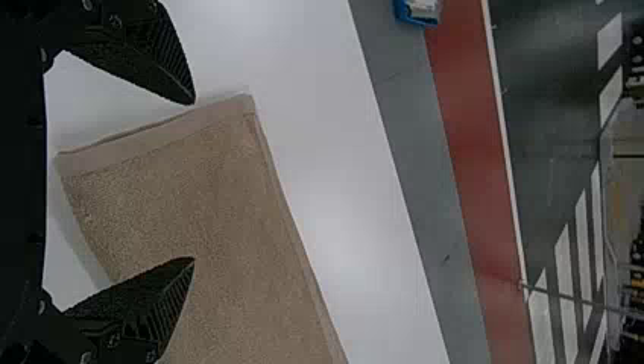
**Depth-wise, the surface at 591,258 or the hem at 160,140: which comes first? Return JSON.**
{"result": "hem at 160,140"}

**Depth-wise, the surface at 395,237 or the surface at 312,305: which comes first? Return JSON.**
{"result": "surface at 312,305"}

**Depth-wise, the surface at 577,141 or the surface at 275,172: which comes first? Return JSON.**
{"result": "surface at 275,172"}

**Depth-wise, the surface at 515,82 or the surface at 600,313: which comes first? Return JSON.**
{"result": "surface at 515,82"}

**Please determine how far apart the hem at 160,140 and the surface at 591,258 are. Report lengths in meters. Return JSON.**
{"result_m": 6.21}

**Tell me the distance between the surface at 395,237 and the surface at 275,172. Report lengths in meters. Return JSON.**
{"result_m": 0.22}

